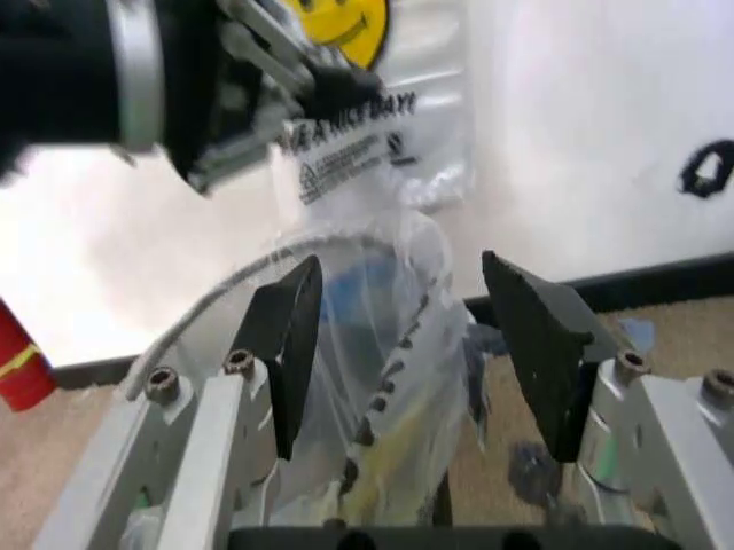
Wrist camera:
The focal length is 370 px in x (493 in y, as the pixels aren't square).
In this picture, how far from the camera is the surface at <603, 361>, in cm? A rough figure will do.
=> I'd estimate 8 centimetres.
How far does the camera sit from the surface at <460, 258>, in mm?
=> Roughly 544 millimetres.
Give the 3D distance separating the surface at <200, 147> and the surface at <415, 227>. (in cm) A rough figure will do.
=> 15 centimetres or so.
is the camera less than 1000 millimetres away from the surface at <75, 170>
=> Yes
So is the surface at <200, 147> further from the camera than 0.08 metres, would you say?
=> Yes
